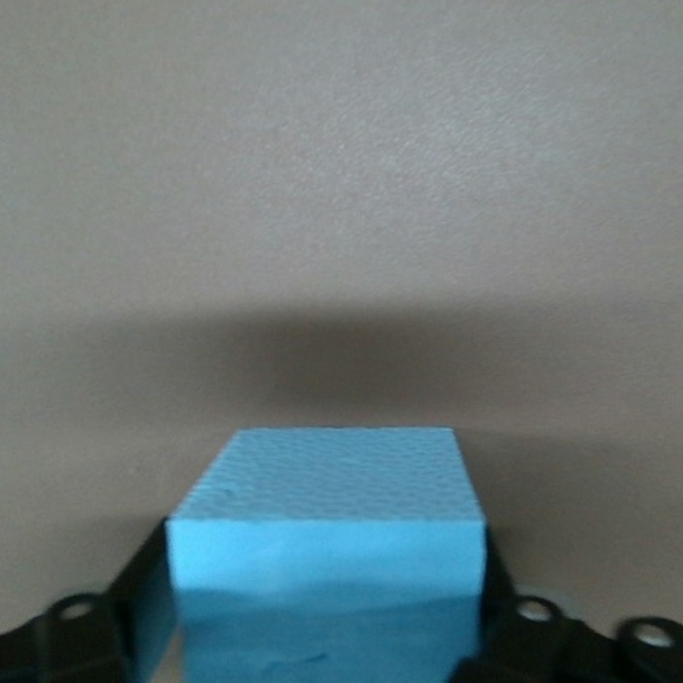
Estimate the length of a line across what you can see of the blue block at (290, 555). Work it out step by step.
Real size ≈ 6.0 cm
Opposite edges: (169, 555), (484, 555)
Size in the image = 484 - 169 = 315 px
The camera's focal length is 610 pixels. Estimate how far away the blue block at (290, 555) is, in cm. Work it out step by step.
Depth = focal length · real size / size in the image = 610 · 6.0 / 315 = 11.6 cm
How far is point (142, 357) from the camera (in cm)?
15.8
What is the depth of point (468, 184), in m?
0.149
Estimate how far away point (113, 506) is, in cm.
16.4
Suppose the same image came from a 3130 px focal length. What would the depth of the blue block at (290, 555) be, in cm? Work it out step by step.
Depth = focal length · real size / size in the image = 3130 · 6.0 / 315 = 59.6 cm
